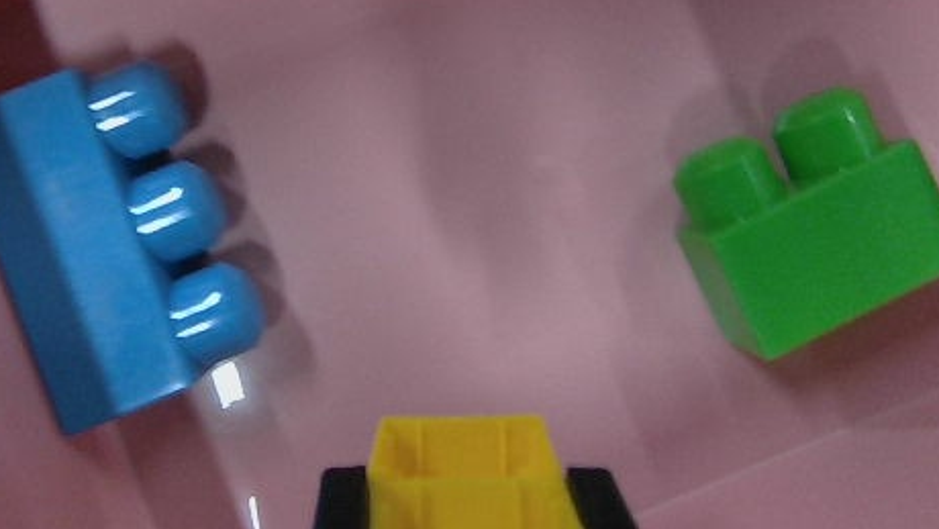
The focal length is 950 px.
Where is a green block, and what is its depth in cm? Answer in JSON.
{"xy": [795, 258], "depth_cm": 25.7}
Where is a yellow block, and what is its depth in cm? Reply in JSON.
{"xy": [464, 519], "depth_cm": 13.4}
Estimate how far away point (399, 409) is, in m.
0.29
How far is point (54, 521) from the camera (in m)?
0.24
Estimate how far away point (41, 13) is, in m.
0.29
